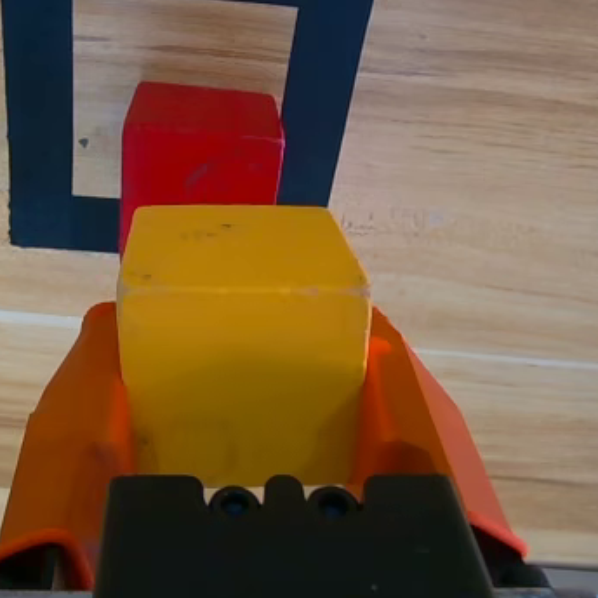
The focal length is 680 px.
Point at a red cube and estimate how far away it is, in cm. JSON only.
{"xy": [202, 159], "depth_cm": 16.7}
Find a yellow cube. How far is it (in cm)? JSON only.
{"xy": [242, 324], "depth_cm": 11.4}
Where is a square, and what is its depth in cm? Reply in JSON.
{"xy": [37, 66], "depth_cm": 19.8}
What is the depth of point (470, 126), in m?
0.205
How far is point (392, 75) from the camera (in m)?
0.198
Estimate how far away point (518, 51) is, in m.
0.194
